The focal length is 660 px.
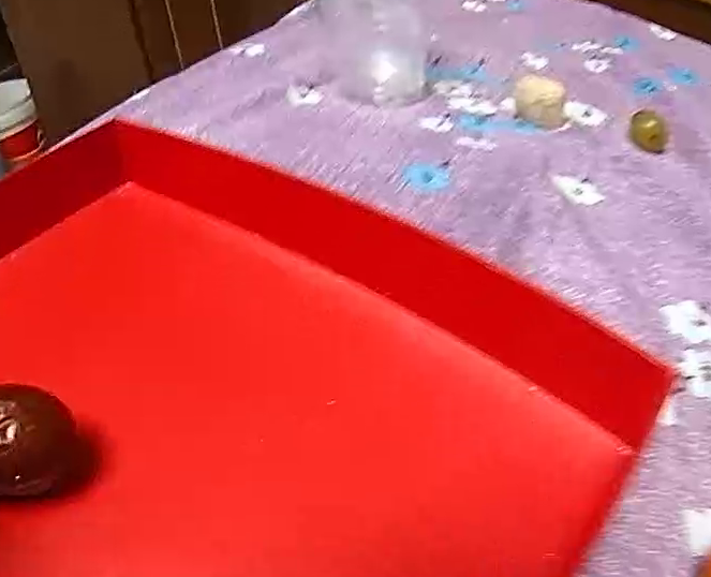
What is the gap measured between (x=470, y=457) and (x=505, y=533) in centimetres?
2.5

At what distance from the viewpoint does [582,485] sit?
17.3 centimetres

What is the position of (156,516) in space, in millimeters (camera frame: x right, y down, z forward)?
(-50, 58, 155)

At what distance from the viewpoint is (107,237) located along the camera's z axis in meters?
0.248

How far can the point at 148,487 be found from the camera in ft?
0.531

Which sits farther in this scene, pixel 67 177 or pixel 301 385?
pixel 67 177

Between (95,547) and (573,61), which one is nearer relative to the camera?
(95,547)

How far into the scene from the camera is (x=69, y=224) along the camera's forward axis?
256 millimetres

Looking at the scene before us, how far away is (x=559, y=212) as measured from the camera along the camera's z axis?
0.934ft

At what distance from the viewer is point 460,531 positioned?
0.524 ft

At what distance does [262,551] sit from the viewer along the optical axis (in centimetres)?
15.0

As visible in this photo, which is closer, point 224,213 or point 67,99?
point 224,213

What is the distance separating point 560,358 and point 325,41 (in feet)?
0.824

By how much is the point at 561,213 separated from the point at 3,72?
207.3 cm

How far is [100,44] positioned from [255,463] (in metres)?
1.483

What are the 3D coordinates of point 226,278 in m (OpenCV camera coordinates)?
(-0.045, -0.004, 0.230)

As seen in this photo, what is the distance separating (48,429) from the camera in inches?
5.91

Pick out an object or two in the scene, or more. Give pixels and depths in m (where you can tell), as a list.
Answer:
- olive (649, 131): 0.344 m
- clear plastic cup (375, 18)
- red tray (322, 335): 0.210 m
